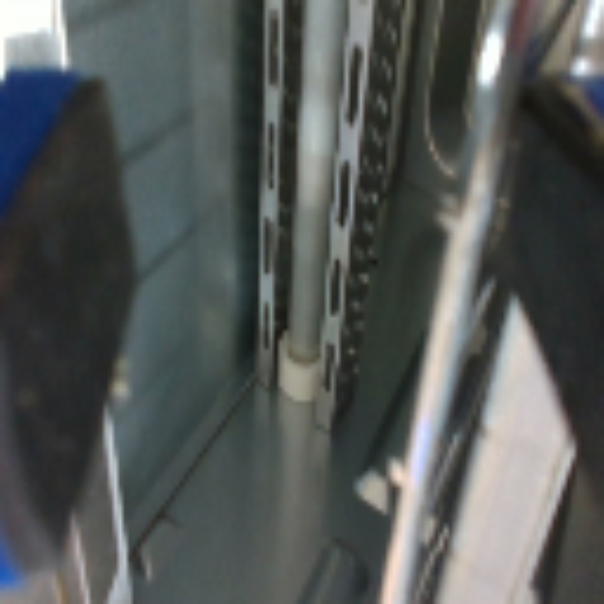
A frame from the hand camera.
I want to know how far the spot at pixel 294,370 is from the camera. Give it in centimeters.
19.7 centimeters
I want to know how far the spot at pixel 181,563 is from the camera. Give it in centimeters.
16.5 centimeters
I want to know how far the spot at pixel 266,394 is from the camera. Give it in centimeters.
20.3 centimeters
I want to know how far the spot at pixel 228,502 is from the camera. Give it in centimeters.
17.8 centimeters
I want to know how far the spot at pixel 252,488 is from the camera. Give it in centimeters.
18.1 centimeters
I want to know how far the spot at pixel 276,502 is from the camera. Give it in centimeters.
17.8 centimeters
